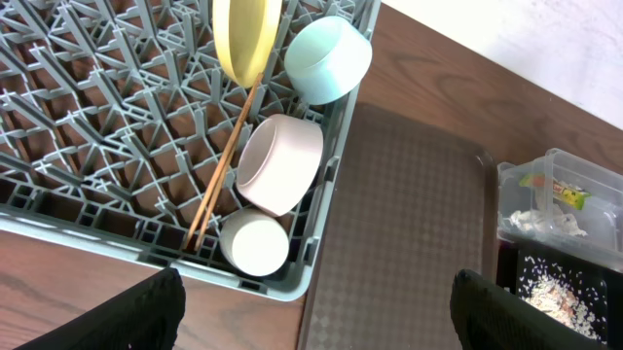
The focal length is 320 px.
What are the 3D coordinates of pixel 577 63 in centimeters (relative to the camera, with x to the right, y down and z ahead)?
(48.7, -20.8, 57.8)

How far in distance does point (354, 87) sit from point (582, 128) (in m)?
0.58

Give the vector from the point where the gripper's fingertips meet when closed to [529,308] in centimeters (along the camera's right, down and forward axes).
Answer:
(4.7, -0.5, -2.9)

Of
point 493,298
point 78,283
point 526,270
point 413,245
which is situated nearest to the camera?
point 493,298

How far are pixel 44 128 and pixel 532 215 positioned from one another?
712mm

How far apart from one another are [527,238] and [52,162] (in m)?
0.69

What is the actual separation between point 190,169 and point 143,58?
0.532 feet

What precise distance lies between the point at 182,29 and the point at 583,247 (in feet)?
2.40

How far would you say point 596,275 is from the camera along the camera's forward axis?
1.883 feet

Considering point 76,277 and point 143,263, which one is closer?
point 143,263

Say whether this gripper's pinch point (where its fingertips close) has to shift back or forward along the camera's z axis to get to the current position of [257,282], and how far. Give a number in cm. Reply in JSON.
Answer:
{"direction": "forward", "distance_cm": 23.8}

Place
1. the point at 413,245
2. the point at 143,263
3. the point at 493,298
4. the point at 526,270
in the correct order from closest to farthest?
the point at 493,298 → the point at 143,263 → the point at 413,245 → the point at 526,270

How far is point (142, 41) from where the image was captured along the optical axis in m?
0.42

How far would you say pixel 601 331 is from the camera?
0.55 meters

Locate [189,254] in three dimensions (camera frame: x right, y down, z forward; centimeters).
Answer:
(-14.9, 9.3, 37.6)

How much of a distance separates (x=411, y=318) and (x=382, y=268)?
82 millimetres

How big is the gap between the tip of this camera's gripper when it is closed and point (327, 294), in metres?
0.35

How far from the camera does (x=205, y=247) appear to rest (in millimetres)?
383

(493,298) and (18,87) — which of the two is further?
(18,87)

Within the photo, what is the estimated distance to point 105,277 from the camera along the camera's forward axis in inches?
14.12

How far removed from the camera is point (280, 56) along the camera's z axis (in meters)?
0.47

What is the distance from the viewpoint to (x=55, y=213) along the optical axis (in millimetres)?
352

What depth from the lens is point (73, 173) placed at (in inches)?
14.02

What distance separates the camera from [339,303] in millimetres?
424

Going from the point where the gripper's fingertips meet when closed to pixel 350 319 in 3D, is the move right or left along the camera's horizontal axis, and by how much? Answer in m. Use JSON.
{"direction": "right", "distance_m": 0.050}

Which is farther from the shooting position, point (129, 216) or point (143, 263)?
point (129, 216)

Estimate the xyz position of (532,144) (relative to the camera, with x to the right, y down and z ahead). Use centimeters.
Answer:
(42.4, -6.1, 60.8)
